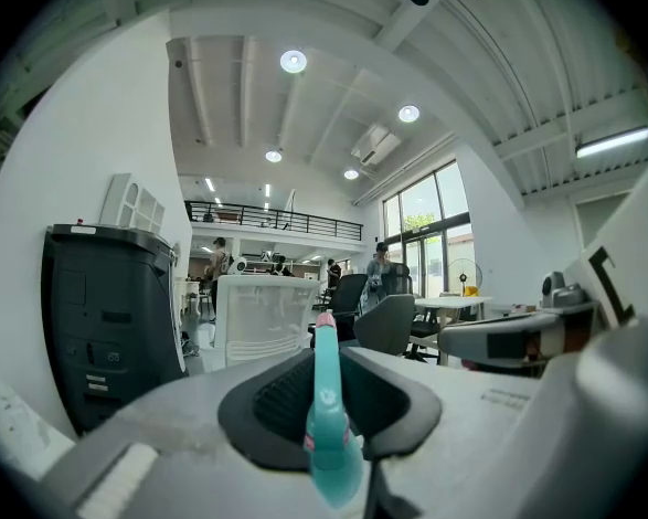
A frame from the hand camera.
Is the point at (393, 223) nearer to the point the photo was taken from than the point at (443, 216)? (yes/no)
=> no
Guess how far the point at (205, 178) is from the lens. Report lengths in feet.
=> It's 15.0 ft away.
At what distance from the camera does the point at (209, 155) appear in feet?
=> I'd say 14.4 ft.
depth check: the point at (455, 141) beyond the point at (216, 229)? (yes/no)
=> no
